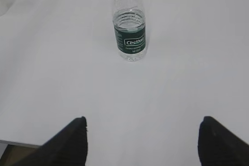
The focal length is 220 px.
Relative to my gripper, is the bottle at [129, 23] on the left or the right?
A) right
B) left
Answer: B
